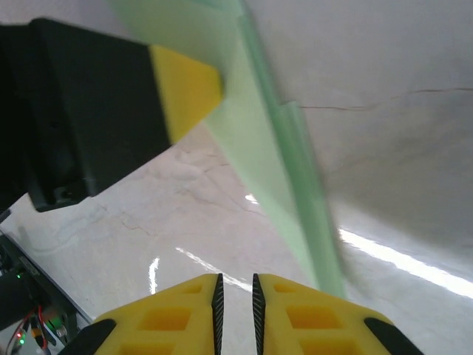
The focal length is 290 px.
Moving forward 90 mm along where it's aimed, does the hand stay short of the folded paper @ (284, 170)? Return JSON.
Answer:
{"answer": false}
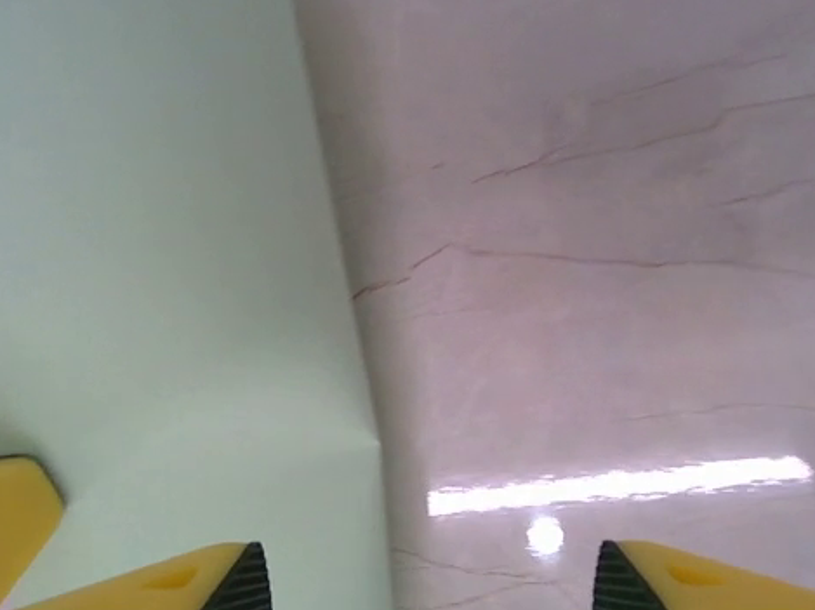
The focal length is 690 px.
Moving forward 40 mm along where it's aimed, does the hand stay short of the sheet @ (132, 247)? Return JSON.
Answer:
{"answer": true}
